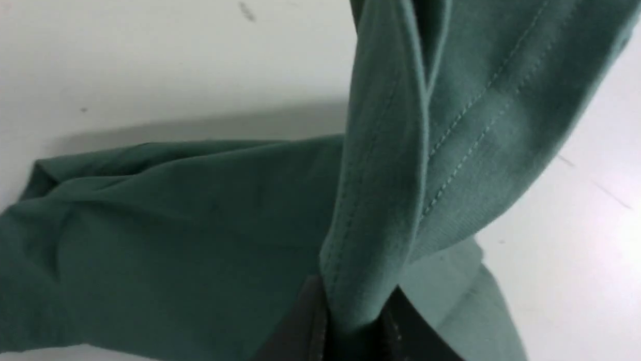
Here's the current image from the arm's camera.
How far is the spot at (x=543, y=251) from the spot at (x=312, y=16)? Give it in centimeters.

25.5 cm.

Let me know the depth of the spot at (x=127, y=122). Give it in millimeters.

386 mm.

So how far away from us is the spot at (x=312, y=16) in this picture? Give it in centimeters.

38.6 cm.

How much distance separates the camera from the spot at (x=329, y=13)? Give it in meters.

0.384 m.

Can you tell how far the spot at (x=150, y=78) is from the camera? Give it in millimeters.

387 mm.

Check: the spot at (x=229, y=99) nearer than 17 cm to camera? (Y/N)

N.

